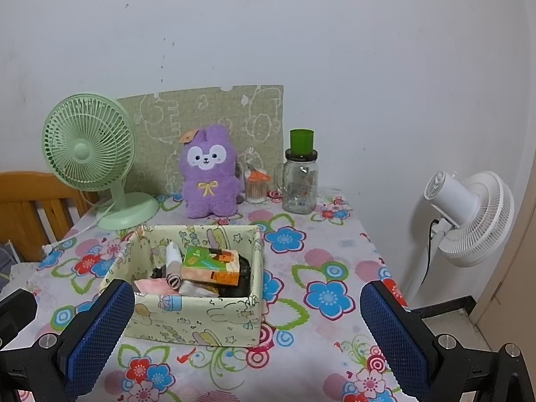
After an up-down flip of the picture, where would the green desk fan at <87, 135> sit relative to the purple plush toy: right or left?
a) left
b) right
a
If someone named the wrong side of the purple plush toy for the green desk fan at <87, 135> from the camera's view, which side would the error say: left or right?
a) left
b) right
b
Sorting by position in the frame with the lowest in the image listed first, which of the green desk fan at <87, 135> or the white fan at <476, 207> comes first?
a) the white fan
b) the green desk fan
a
